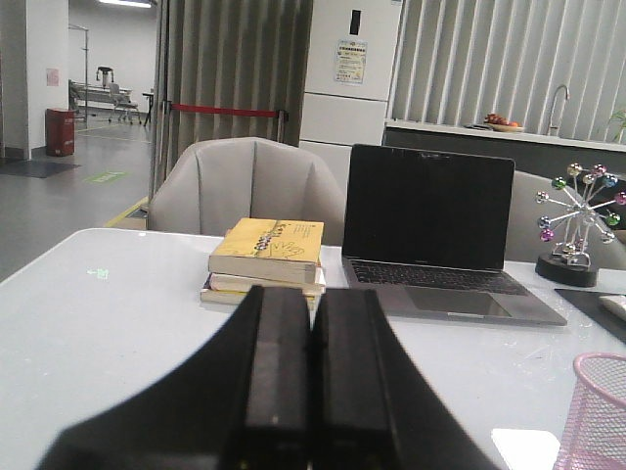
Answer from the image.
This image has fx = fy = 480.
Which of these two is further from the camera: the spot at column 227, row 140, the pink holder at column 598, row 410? spot at column 227, row 140
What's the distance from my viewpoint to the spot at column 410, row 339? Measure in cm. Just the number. 59.5
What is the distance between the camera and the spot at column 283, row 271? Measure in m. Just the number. 0.636
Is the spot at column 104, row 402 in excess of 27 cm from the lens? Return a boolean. True
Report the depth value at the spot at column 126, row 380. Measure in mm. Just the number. 456
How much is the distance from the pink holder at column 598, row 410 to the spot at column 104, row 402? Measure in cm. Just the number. 39.4
